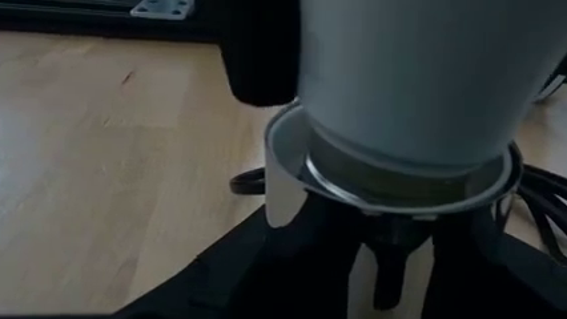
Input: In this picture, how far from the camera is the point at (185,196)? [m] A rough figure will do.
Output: 0.25m.
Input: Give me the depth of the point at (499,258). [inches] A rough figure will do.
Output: 3in.
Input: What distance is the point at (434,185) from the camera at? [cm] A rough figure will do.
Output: 7cm.
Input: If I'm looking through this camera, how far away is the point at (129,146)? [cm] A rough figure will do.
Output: 29cm.
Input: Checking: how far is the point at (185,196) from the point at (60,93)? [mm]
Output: 176mm.
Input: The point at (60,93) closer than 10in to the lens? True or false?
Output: False.
